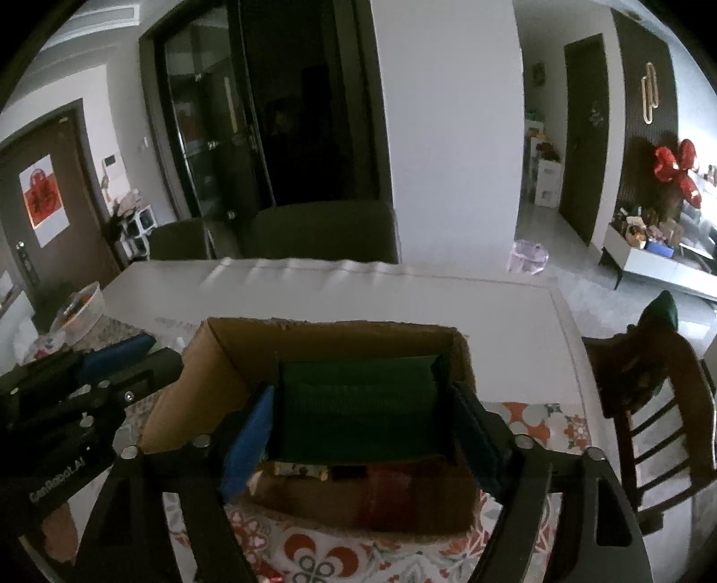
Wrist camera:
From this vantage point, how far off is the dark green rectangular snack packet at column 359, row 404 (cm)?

11.3 centimeters.

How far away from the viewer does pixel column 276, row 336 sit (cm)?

22.7 centimeters.

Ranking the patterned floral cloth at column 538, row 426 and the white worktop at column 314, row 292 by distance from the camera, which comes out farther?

The white worktop.

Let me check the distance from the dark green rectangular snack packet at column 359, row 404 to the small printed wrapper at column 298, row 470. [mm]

193 millimeters.

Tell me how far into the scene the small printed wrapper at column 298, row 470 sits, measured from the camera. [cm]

24.5 centimeters.

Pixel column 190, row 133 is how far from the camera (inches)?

49.8 inches.

